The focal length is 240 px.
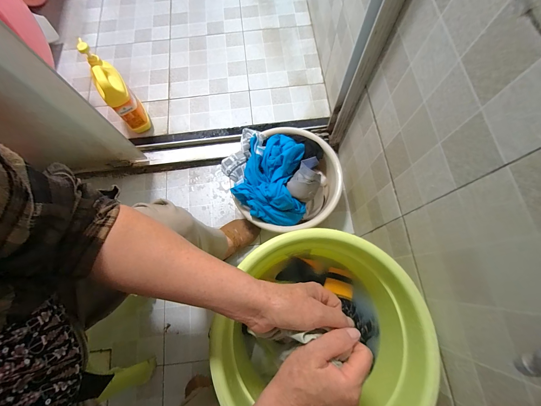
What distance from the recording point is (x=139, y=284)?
0.255m

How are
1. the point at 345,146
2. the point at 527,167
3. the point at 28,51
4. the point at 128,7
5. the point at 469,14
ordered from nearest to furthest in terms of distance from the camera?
the point at 527,167 → the point at 469,14 → the point at 28,51 → the point at 345,146 → the point at 128,7

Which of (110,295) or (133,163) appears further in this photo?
(133,163)

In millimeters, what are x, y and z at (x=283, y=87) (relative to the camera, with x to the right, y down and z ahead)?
(48, -435, 906)

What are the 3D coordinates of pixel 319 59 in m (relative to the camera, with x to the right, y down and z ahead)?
(0.190, -0.554, 0.925)

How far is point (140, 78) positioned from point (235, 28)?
434 mm

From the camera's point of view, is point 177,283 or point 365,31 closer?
point 177,283

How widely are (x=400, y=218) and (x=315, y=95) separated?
59.8cm

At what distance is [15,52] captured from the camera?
425mm

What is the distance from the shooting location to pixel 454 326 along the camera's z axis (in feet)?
1.187

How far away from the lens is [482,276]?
0.306 metres

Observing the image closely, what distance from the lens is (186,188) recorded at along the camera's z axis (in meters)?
0.815

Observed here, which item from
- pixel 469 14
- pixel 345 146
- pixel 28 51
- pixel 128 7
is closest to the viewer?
pixel 469 14

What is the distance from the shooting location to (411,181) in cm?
43.3

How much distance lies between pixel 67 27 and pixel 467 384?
1.618 m

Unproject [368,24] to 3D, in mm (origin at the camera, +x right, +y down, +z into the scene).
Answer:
(192, -349, 470)

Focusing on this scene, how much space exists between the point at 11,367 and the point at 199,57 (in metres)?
1.049

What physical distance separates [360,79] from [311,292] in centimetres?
51.1

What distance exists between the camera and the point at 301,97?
0.886 m

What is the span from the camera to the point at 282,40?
974 millimetres

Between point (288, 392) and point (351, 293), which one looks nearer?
point (288, 392)

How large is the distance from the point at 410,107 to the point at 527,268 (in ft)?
0.941

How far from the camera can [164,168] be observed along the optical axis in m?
0.829
